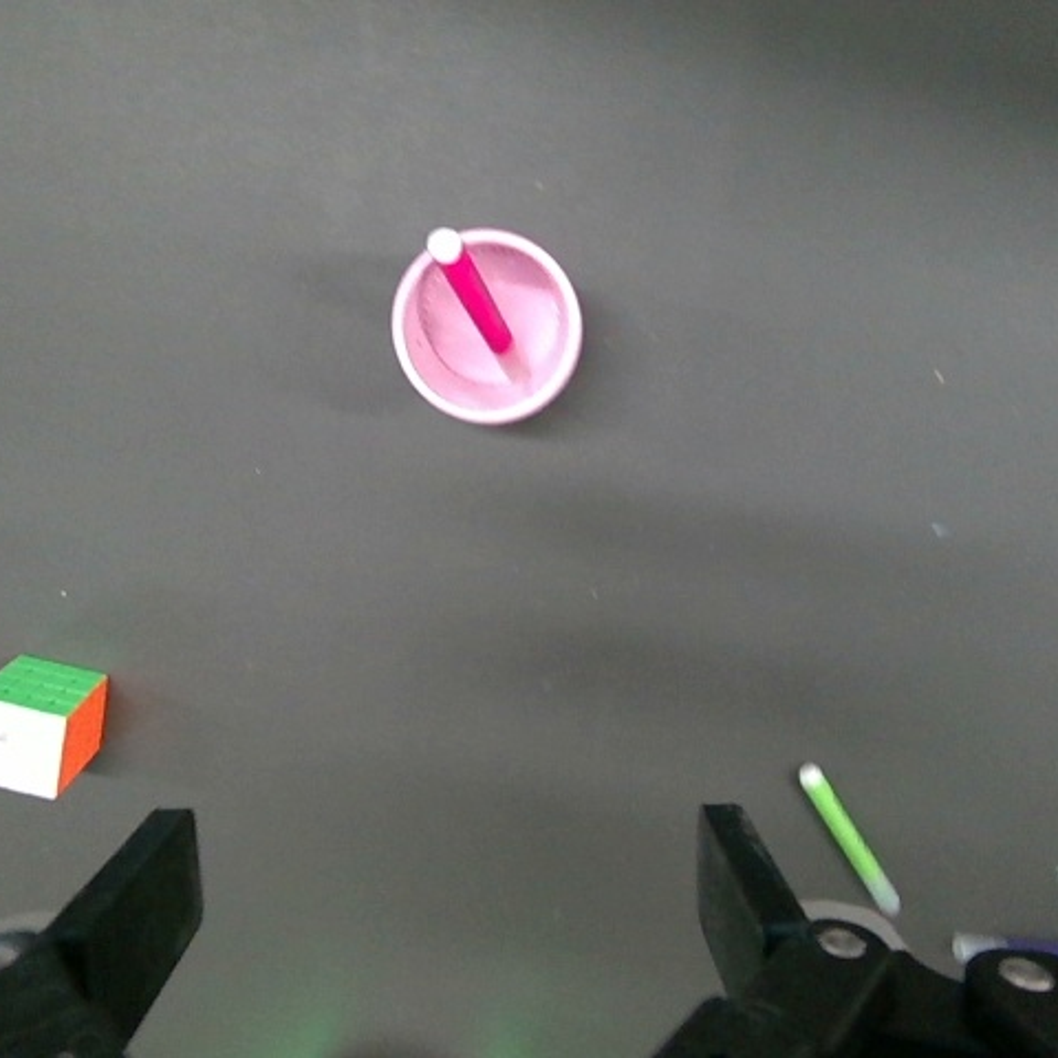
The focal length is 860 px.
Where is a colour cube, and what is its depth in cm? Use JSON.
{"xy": [36, 717], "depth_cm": 52.4}
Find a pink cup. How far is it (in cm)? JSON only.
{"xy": [538, 318], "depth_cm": 49.7}
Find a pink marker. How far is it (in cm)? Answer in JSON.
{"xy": [446, 247], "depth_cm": 38.0}
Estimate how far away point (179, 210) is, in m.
0.487
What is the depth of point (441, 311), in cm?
49.9
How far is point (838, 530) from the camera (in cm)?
53.4
